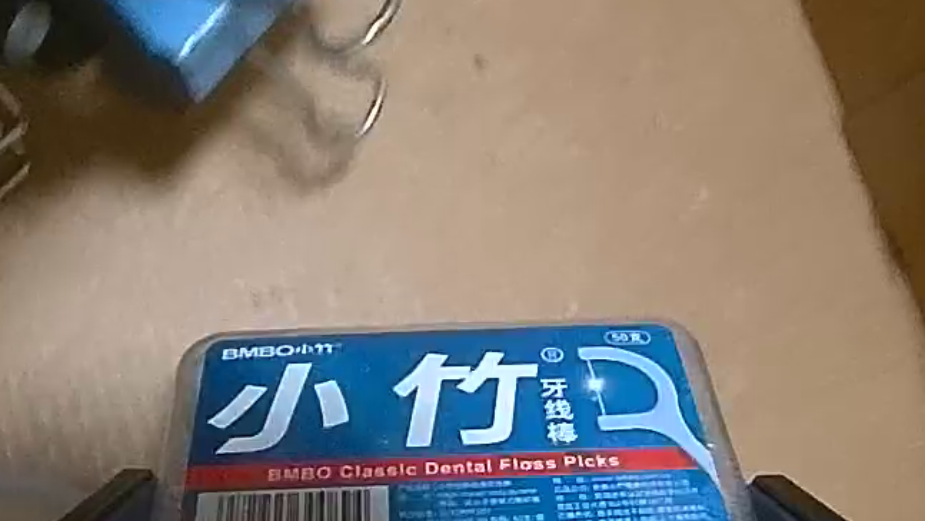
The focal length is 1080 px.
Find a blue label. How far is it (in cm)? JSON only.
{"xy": [532, 448], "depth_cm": 12.5}
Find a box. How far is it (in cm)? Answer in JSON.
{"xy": [851, 22], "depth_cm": 22.7}
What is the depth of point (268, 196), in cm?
20.0
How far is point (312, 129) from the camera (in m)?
0.205
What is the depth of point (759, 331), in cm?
21.8
